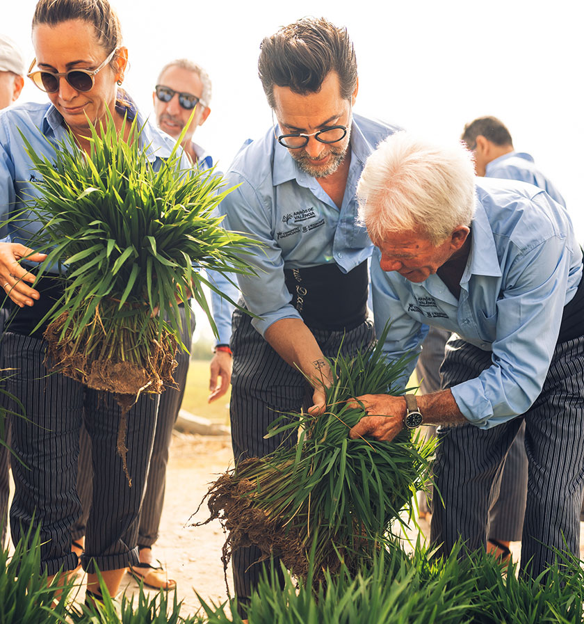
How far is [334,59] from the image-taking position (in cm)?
236

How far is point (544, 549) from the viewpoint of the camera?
2387 millimetres

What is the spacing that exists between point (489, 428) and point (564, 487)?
0.31 meters

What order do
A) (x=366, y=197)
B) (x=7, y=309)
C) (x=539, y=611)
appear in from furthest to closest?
(x=7, y=309) → (x=366, y=197) → (x=539, y=611)

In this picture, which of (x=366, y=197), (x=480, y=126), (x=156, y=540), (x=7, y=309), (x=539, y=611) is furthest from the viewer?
(x=480, y=126)

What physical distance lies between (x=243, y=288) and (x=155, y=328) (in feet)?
1.73

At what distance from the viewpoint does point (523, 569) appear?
2.17m

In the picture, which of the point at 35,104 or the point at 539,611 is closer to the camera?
the point at 539,611

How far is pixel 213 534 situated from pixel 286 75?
3147 mm

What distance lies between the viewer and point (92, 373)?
211 centimetres

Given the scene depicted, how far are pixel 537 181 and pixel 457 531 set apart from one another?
2118 millimetres

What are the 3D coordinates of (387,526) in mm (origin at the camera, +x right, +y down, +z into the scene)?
(304, 681, 2191)

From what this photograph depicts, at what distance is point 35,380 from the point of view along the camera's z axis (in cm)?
235

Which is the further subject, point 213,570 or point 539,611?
point 213,570

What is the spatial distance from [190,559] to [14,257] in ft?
8.35

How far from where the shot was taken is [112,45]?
2.33m

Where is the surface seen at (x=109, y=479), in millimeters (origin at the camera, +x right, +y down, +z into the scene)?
(-696, 639, 2625)

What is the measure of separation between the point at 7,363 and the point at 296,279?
3.69 ft

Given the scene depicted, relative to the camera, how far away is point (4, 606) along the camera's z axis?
5.84 ft

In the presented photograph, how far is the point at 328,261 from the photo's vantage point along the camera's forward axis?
2754mm

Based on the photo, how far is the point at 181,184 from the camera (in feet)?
7.12

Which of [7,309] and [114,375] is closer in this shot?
[114,375]

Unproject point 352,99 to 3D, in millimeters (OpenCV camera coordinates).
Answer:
(227, -791, 2568)
